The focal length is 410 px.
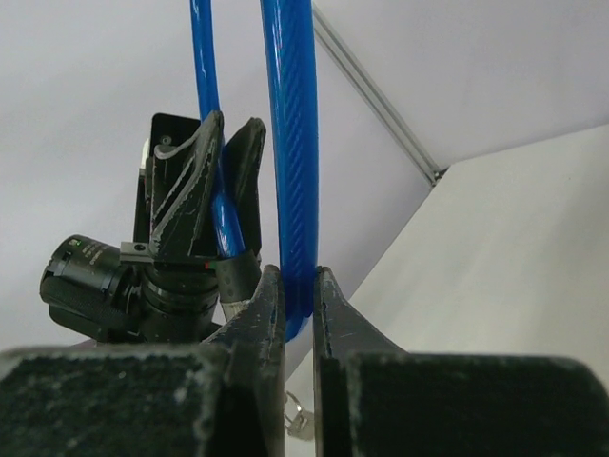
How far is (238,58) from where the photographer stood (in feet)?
2.671

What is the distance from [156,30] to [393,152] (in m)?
0.572

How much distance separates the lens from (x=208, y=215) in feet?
0.695

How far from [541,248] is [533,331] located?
0.464 feet

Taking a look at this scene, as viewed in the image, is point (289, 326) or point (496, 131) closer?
point (289, 326)

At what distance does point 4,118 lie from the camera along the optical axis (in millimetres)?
635

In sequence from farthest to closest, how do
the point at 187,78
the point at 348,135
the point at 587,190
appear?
the point at 348,135 > the point at 187,78 > the point at 587,190

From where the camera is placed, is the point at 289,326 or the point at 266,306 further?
the point at 289,326

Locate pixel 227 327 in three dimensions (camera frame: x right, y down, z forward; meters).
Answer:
(-0.017, 0.022, 0.091)

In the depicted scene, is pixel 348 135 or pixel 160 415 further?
pixel 348 135

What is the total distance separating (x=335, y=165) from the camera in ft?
2.984

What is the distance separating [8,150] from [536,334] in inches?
30.89

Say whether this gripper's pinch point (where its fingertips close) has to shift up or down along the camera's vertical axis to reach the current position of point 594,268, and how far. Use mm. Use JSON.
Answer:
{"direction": "down", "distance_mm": 28}

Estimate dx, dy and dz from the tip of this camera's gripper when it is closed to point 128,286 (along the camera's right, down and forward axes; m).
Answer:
(-0.126, 0.024, 0.145)

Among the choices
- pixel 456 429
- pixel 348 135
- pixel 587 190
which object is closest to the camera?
pixel 456 429

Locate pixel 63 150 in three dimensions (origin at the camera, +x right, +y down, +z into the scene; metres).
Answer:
(-0.398, -0.128, 0.670)

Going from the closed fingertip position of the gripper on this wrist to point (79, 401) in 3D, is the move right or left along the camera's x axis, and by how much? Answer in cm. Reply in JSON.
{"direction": "left", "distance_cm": 1.7}

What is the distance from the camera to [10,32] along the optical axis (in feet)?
2.116

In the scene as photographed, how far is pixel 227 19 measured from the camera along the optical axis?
2.653 feet

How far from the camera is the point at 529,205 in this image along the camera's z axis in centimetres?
63.8

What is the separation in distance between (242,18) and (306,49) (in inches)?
32.23

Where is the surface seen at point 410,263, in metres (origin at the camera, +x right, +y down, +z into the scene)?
(0.193, 0.063, 0.745)

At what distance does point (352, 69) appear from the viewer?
3.016ft

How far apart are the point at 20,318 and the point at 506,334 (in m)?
0.700

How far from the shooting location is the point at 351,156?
931mm

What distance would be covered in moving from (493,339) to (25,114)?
0.761 meters

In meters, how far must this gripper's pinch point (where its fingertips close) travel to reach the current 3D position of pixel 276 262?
0.687
